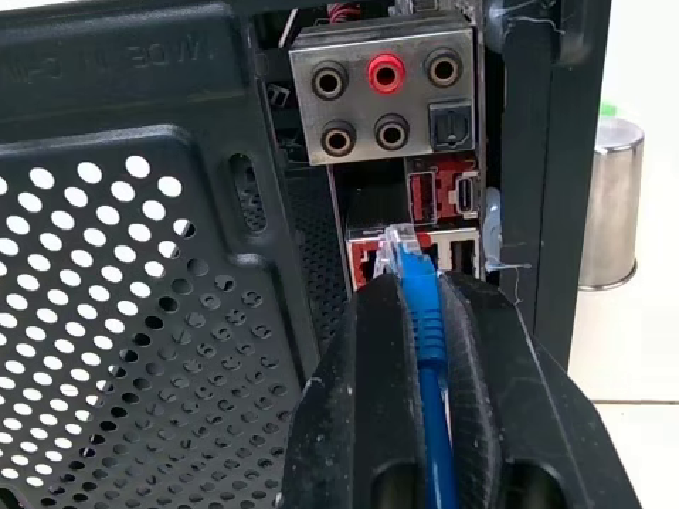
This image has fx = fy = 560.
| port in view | Yes |
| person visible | No |
